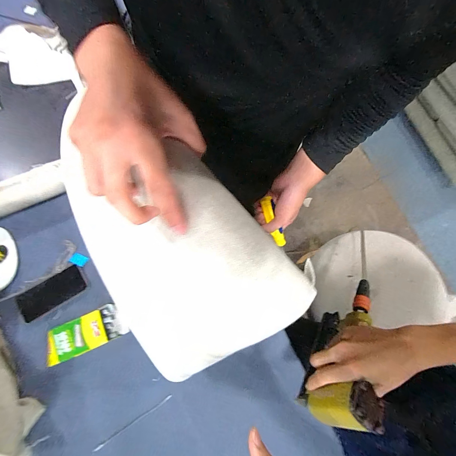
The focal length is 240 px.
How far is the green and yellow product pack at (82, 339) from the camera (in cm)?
54.8
